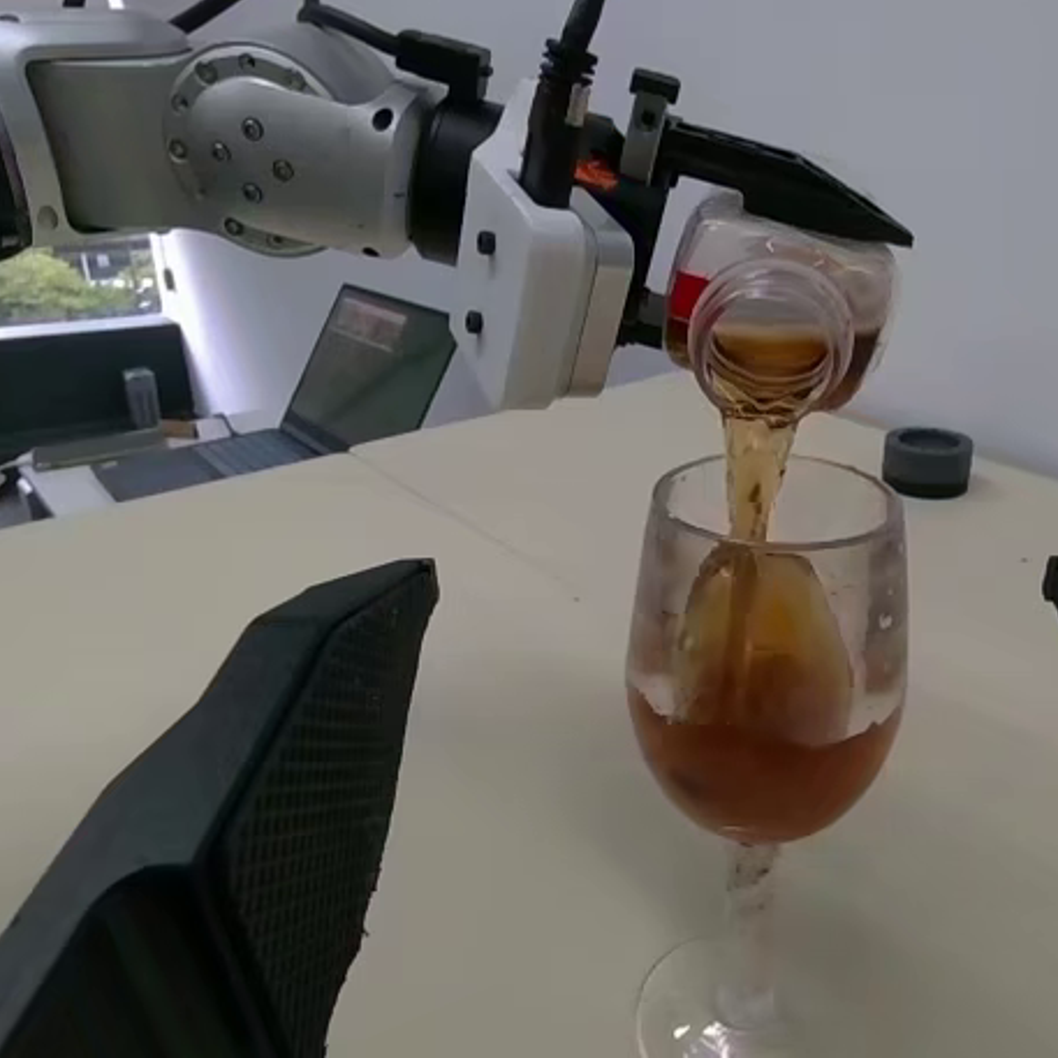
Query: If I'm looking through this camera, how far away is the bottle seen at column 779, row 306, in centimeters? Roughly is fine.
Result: 20
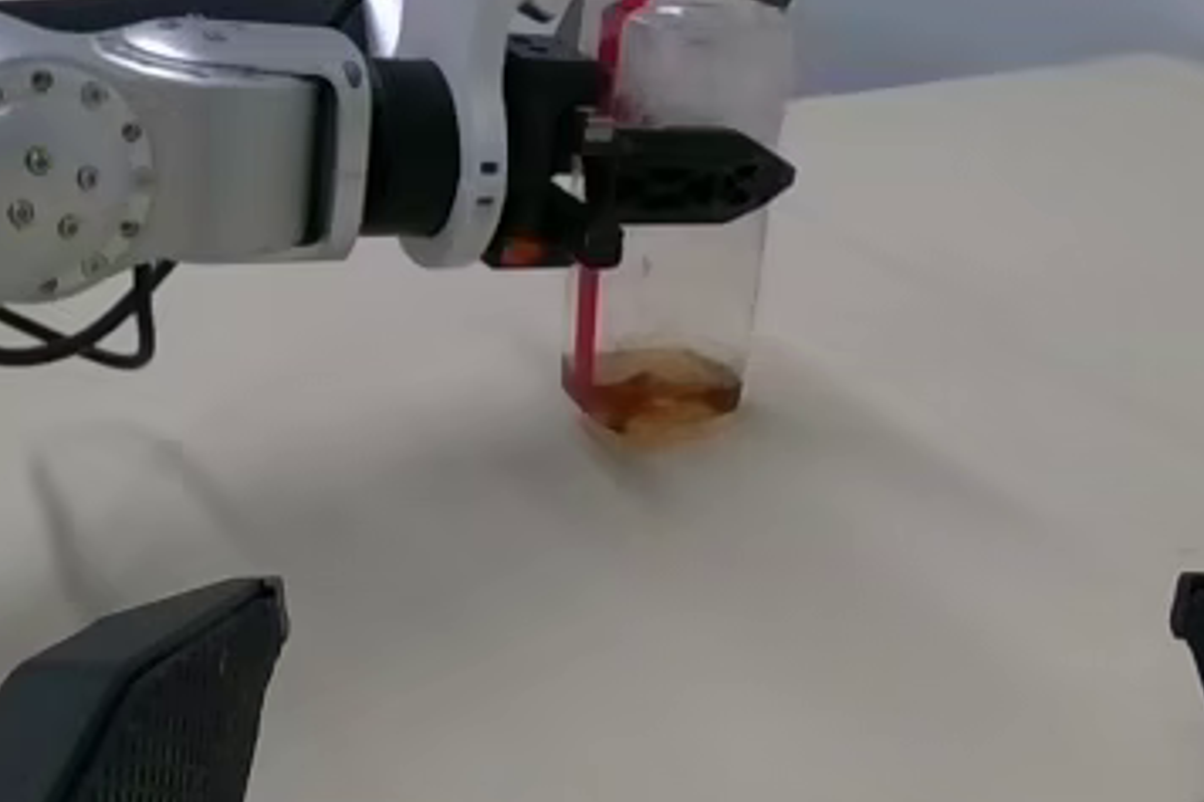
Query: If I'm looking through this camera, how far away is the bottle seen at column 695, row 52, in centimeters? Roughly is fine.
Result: 38
